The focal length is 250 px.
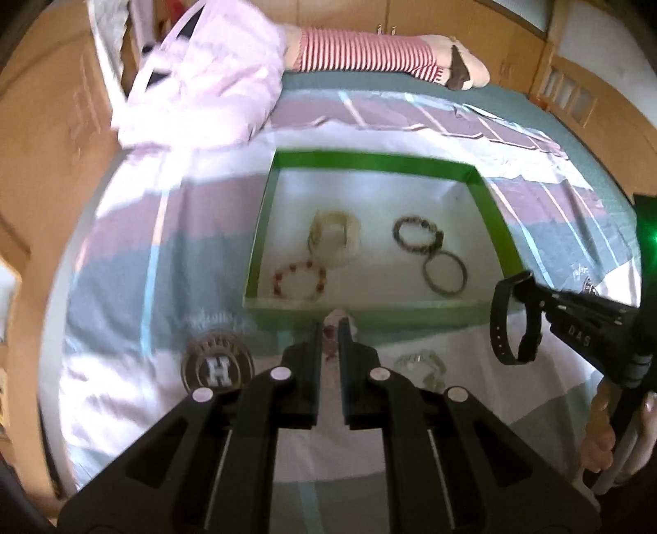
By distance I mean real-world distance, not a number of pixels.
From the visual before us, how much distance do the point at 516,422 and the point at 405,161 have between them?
14.08 inches

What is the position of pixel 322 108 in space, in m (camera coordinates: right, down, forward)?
(-0.014, -0.355, 0.511)

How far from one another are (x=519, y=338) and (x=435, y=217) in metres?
0.205

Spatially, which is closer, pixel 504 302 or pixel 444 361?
pixel 504 302

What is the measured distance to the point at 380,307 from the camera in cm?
19.1

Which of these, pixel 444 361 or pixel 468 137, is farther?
pixel 468 137

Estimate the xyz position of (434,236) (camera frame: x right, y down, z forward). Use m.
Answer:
(0.141, -0.033, 0.314)

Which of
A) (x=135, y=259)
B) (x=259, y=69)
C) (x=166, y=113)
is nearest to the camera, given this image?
(x=135, y=259)

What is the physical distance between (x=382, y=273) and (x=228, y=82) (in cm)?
48.6

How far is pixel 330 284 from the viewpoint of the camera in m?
0.274

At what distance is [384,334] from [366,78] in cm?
79.7

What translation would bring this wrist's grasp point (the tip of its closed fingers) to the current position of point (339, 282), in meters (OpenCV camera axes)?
(0.012, -0.012, 0.146)

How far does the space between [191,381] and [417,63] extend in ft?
3.564

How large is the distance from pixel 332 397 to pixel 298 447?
60mm

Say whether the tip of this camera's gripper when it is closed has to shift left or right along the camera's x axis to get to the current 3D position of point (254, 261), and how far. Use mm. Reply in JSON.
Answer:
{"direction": "left", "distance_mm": 65}

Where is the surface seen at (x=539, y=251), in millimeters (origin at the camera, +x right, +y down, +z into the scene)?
(352, -18, 313)

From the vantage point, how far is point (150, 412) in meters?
0.182

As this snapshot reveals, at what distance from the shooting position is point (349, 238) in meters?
0.267

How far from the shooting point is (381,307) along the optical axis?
19.1 centimetres

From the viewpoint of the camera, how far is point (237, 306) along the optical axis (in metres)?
0.257

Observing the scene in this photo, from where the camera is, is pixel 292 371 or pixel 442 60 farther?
pixel 442 60

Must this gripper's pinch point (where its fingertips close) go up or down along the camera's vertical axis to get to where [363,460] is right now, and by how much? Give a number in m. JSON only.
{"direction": "down", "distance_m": 0.149}

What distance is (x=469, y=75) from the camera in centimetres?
64.7

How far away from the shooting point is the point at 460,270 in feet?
0.946

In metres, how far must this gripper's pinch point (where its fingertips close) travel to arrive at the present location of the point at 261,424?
0.079

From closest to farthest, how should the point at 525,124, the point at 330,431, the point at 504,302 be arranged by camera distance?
1. the point at 504,302
2. the point at 330,431
3. the point at 525,124

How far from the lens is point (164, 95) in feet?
1.107
